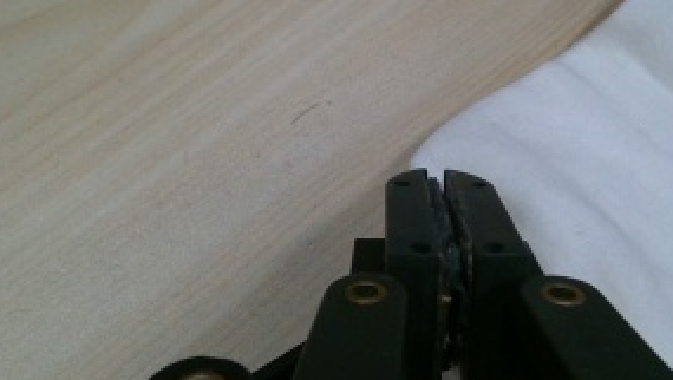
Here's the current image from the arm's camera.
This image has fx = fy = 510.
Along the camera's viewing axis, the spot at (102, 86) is 139 millimeters out.
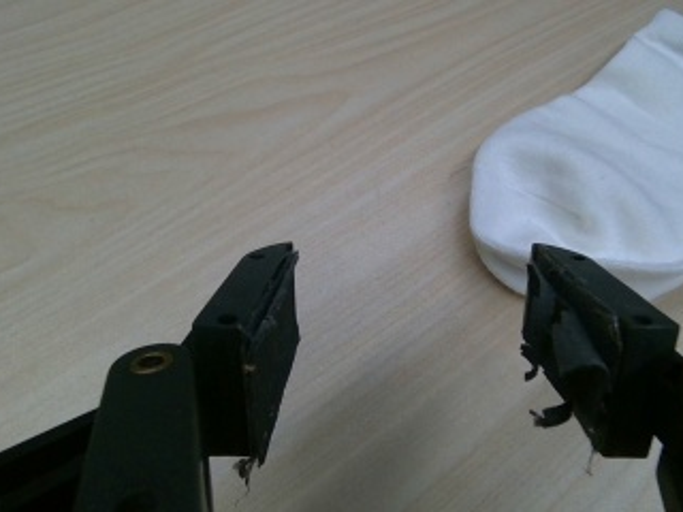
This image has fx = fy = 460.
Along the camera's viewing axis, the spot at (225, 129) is 181 millimeters out.
